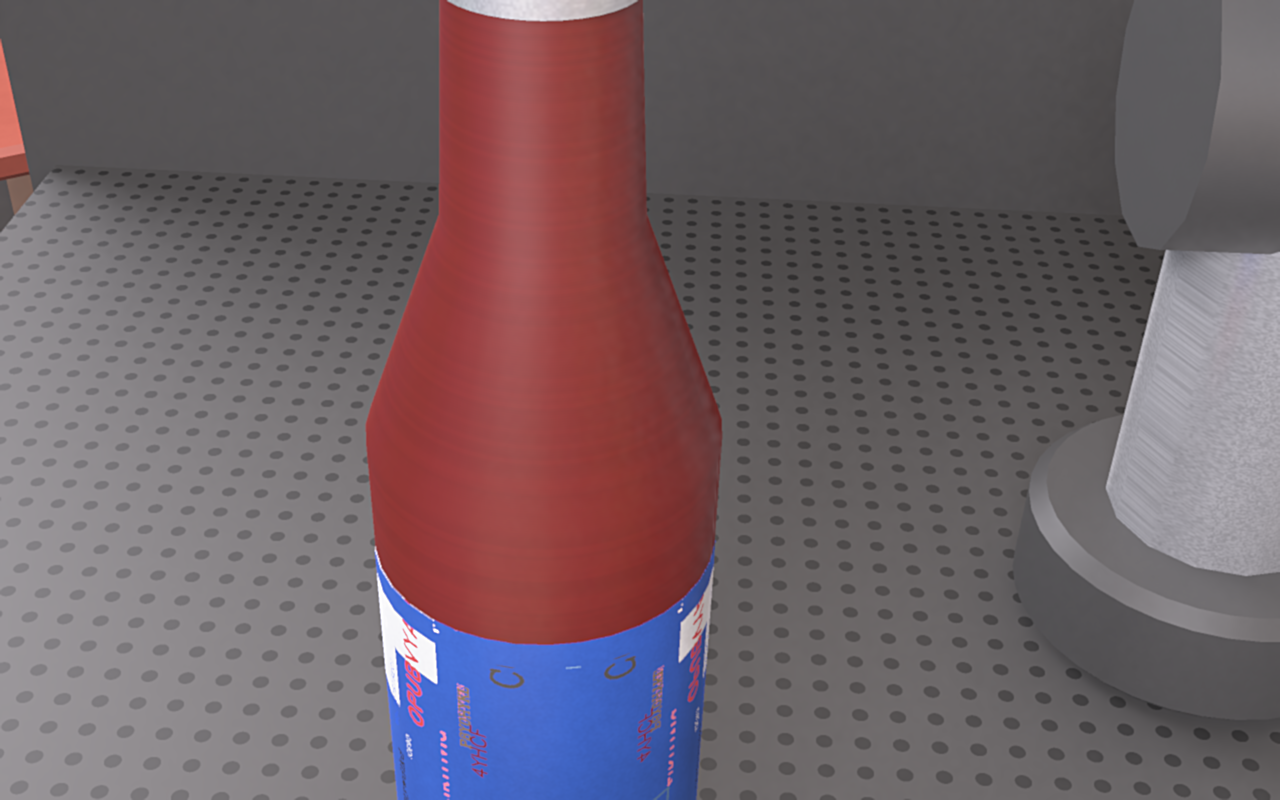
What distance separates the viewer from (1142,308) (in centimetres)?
56.7

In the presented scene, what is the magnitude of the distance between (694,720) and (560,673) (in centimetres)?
4.2

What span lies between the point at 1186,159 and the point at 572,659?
17.7 cm

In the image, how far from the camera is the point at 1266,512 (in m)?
0.38

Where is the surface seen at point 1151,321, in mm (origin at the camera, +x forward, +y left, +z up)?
(386, -128, 20)

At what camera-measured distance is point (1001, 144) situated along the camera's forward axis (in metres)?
0.61

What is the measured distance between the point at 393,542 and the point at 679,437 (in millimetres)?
51

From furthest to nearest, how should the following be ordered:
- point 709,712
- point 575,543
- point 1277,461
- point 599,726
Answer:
point 709,712 → point 1277,461 → point 599,726 → point 575,543

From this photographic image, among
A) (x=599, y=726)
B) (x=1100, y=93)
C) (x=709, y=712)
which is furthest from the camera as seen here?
(x=1100, y=93)

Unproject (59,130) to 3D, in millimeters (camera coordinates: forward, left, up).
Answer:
(628, 236, 110)

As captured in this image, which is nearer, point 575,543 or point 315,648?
point 575,543

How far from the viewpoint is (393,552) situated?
0.25 m

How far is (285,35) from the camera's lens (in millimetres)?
600

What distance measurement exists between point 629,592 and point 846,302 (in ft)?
1.09

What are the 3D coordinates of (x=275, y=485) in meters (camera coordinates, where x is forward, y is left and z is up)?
(0.466, 0.110, -0.026)

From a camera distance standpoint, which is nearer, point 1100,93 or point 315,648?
point 315,648

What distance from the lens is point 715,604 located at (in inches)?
16.85

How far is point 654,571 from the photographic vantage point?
249 millimetres

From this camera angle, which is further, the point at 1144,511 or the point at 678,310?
the point at 1144,511

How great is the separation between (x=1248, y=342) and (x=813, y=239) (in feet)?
0.86

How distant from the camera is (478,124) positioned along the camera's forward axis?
216mm

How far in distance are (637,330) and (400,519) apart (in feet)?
0.16

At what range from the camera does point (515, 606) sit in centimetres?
24.4
